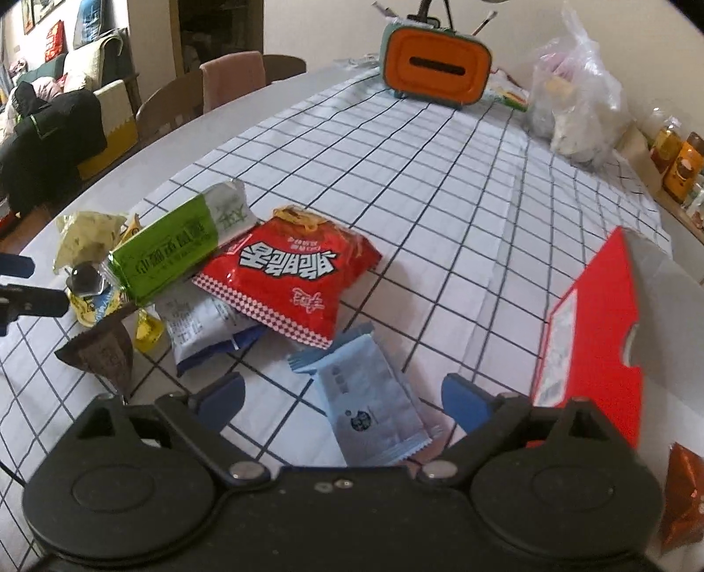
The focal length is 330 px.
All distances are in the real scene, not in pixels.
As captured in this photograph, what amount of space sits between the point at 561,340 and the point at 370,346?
0.141 m

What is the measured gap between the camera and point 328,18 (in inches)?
30.45

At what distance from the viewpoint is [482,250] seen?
28.7 cm

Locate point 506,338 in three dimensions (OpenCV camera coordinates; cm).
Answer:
(12.5, 3.0, 23.3)

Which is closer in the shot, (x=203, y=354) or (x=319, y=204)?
(x=203, y=354)

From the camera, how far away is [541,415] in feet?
0.252

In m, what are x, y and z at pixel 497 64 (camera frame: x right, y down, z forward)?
(0.445, -0.688, 0.697)

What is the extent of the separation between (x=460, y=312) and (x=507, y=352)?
0.161 feet

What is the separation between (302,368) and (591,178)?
58.6cm

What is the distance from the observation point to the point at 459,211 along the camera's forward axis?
320 millimetres

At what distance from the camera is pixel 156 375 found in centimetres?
19.1

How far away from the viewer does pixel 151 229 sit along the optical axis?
0.198 meters

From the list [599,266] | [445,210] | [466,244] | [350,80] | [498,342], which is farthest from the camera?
[350,80]

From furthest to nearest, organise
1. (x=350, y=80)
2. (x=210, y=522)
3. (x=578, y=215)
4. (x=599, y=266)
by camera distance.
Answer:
(x=350, y=80) > (x=578, y=215) > (x=599, y=266) > (x=210, y=522)

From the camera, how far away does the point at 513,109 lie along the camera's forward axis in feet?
1.900

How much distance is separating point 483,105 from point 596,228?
378mm

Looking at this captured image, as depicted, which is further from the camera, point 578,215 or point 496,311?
point 578,215

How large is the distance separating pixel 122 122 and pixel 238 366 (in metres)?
1.910

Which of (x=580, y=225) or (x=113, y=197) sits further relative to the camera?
(x=580, y=225)

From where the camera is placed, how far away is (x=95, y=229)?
0.708ft

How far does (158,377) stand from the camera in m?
0.191

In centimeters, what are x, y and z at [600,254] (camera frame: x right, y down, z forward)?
(18.1, -3.2, 17.9)

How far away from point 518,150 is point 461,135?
0.102 meters
